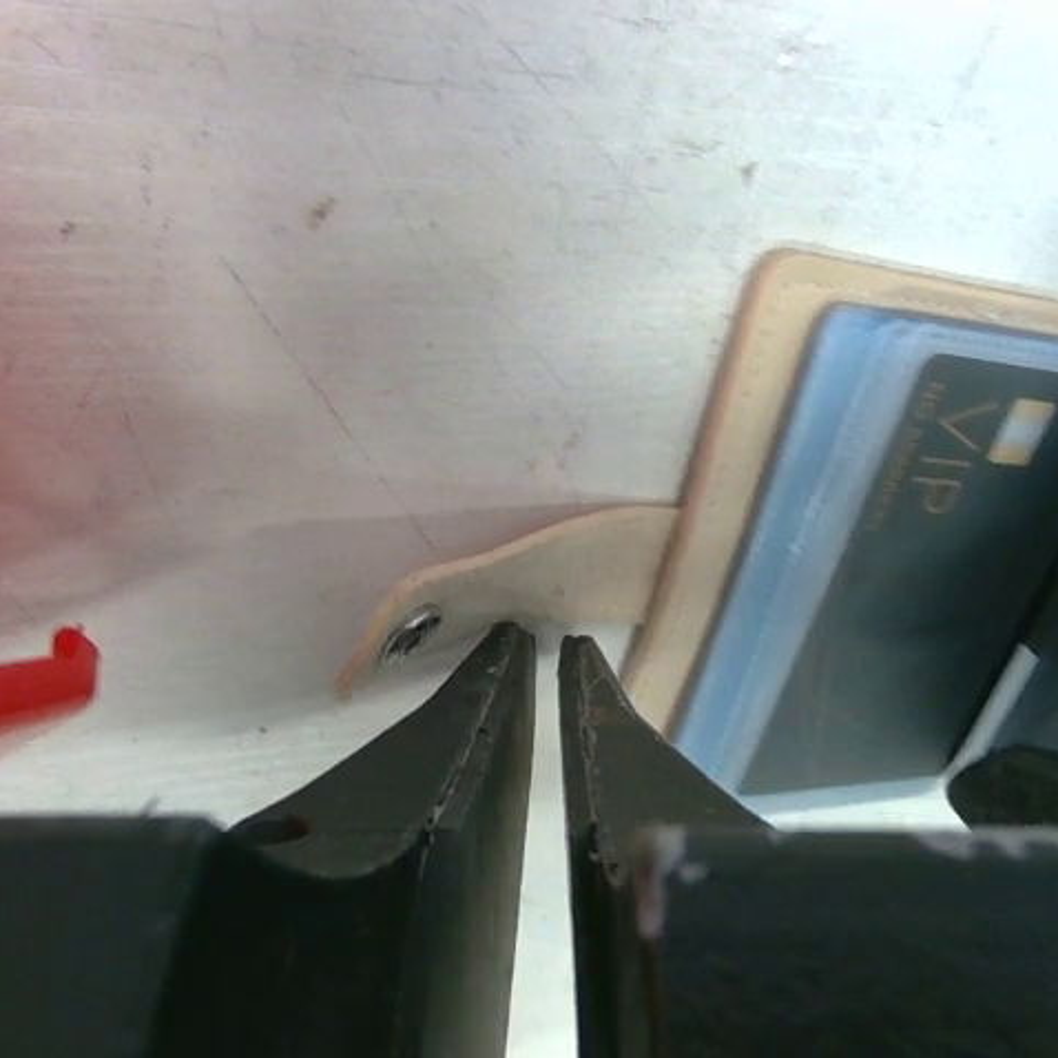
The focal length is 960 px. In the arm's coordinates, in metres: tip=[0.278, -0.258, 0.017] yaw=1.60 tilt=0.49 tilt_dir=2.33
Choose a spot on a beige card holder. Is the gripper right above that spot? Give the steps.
Beige card holder: at (631, 565)
Going straight down, the gripper lands at: (532, 631)
Gap right in the image ≈ 0.016 m
Gap up in the image ≈ 0.009 m
Image right, in the arm's axes = (cos(yaw), sin(yaw)) = (cos(1.60), sin(1.60)) = (-0.029, 1.000)
Image up, in the arm's axes = (-sin(yaw), cos(yaw)) = (-1.000, -0.029)
Move = gap right · image right + gap up · image up = 0.016 · (-0.029, 1.000) + 0.009 · (-1.000, -0.029) = (-0.009, 0.016) m
New position = tip + move = (0.278, -0.258) + (-0.009, 0.016) = (0.269, -0.242) m
Distance to move = √((-0.009)² + 0.016²) = 0.018 m
Lined up (within 0.02 m)? 0.018 < 0.02, so yes
